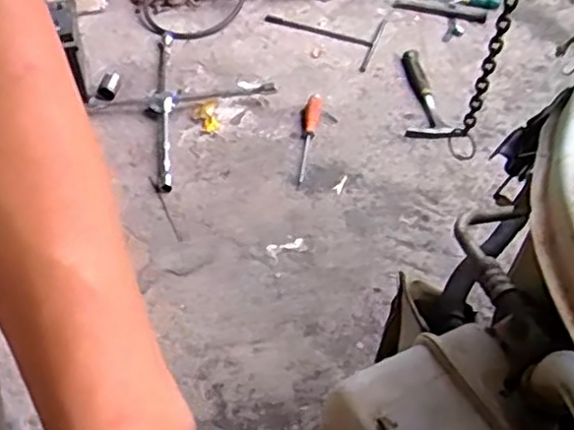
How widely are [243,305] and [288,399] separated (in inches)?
8.68

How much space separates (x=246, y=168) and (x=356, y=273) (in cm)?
37.1

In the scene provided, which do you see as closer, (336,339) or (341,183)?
(336,339)

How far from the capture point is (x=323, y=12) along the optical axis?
1.980 m

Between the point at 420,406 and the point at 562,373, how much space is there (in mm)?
91

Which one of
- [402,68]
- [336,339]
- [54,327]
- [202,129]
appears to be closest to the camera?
[54,327]

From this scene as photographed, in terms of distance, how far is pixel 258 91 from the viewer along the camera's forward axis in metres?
1.676

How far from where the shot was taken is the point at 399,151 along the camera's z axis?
156.3 cm

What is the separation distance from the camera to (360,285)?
1.308 m

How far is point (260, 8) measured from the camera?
6.662ft

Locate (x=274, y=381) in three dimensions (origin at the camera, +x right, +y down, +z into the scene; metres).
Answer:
(-0.022, 0.284, 1.172)

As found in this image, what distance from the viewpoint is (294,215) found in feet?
4.742

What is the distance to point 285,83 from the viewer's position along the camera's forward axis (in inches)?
68.38

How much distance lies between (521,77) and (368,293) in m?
0.752

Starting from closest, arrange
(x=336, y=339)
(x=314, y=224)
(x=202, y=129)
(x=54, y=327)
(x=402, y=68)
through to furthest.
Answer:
1. (x=54, y=327)
2. (x=336, y=339)
3. (x=314, y=224)
4. (x=202, y=129)
5. (x=402, y=68)

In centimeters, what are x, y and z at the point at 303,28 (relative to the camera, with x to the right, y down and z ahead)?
(4.8, -53.2, 194.2)

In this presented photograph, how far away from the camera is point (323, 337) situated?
1.218 m

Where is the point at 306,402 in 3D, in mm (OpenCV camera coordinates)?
(32, 312, 1146)

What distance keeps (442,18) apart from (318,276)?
97.5 centimetres

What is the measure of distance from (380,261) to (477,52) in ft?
2.411

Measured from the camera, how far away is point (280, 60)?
71.85 inches

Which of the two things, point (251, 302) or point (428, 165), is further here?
point (428, 165)

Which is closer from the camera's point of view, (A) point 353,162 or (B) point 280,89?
(A) point 353,162
